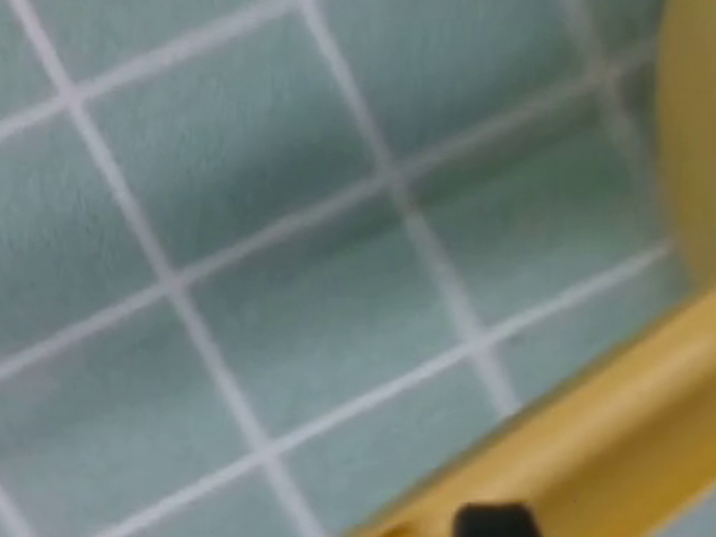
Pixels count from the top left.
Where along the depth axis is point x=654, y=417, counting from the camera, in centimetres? 23.2 cm, roughly.
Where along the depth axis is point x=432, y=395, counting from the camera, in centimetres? 30.0 cm, roughly.
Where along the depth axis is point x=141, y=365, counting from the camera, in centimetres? 28.8 cm, roughly.
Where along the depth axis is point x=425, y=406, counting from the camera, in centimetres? 30.0 cm, roughly.
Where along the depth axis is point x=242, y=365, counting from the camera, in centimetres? 29.2 cm, roughly.
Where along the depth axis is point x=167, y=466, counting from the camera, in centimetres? 29.2 cm, roughly.
